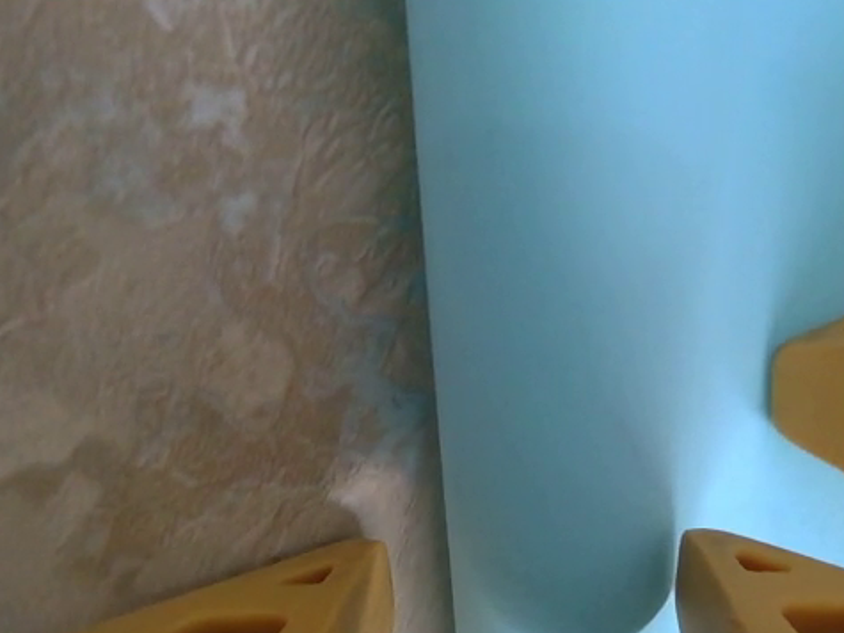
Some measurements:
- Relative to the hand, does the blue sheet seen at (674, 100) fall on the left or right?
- Right!
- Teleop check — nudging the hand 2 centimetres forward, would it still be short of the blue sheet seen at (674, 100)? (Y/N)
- N.
